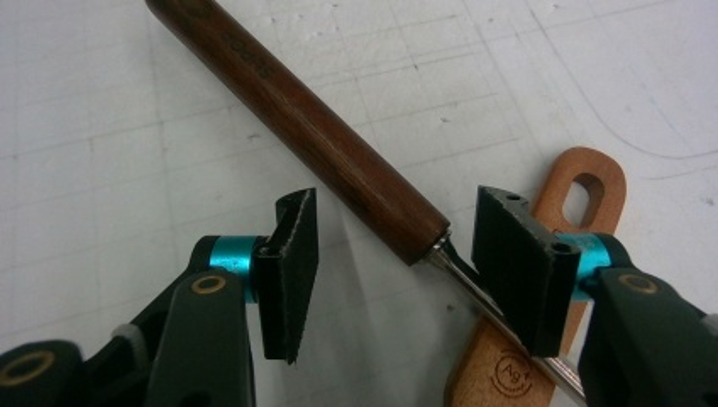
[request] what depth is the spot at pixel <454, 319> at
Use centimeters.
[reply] 10.9 centimeters
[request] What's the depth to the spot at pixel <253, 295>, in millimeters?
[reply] 73 millimeters
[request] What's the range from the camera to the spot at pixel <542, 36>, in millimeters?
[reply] 146 millimeters
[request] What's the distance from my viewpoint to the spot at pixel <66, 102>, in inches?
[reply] 5.1 inches
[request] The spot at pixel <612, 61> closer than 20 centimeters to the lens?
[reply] Yes
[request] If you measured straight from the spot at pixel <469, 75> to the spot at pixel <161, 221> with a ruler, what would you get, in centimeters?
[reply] 12.0 centimeters
